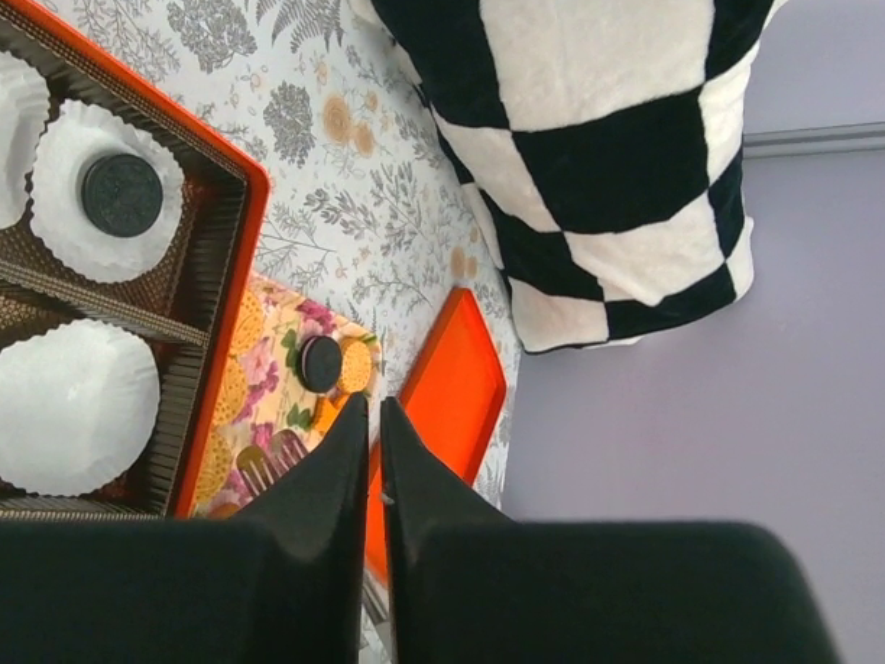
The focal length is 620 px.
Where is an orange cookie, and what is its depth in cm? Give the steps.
Location: (217, 472)
Edge pixels: (206, 501), (224, 438)
Apparent size = √((224 − 206)² + (501 − 438)²) = 66 px
True size ≈ 4.2 cm
Depth = focal length × true size ÷ apparent size = 620 × 4.2 ÷ 66 = 39.5 cm
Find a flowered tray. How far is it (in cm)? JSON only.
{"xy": [281, 404], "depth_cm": 47.9}
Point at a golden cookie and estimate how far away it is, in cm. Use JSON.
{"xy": [357, 360], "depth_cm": 54.5}
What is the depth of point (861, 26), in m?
0.636
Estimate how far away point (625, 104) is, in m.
0.502
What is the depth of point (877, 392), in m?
0.755
